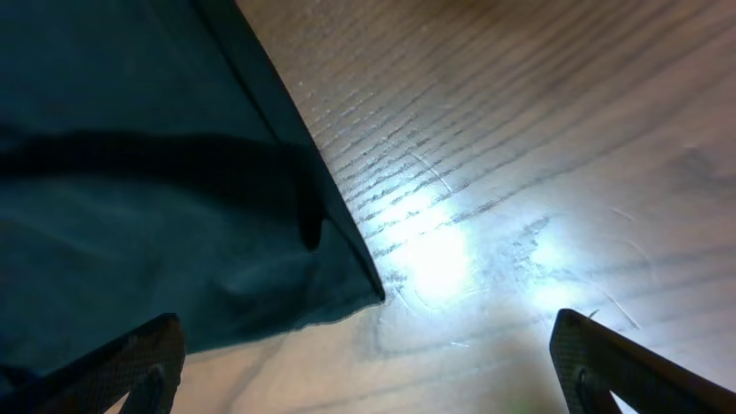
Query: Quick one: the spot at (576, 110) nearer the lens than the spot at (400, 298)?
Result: yes
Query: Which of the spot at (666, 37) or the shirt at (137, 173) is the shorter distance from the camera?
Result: The spot at (666, 37) is the nearer one.
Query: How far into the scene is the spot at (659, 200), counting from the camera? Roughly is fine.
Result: About 15 centimetres from the camera.
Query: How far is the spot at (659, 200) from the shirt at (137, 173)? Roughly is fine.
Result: Looks like 23 centimetres.
